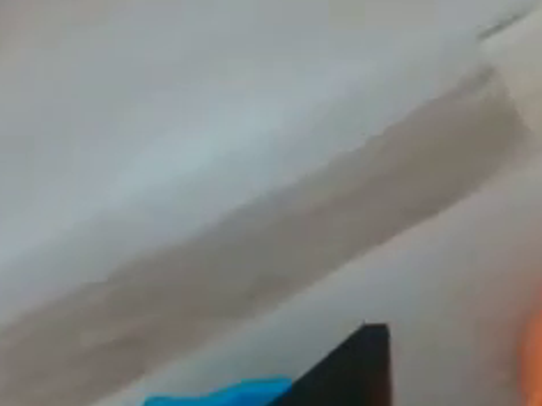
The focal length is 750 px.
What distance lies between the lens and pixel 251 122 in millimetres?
212

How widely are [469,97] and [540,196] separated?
1.40 inches

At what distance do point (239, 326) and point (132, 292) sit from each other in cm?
3.0

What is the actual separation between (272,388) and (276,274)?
0.037 m

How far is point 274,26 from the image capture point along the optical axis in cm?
21.4

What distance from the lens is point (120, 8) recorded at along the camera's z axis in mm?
216

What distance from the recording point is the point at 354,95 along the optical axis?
0.695 feet

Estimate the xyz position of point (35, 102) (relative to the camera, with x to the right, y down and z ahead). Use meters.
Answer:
(-0.061, -0.027, 0.214)

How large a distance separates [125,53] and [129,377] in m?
0.088

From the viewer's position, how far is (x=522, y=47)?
0.212 metres

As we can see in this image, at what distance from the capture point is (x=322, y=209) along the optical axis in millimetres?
209

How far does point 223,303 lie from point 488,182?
0.268ft

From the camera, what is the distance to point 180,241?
0.210m

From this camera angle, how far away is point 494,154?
209 millimetres

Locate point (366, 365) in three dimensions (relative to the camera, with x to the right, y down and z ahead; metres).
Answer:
(0.011, 0.019, 0.087)

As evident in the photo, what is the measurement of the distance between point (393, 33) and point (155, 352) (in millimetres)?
111

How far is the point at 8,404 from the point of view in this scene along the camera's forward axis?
0.207 metres

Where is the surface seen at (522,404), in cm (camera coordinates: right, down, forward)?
(7.2, 5.8, 20.2)
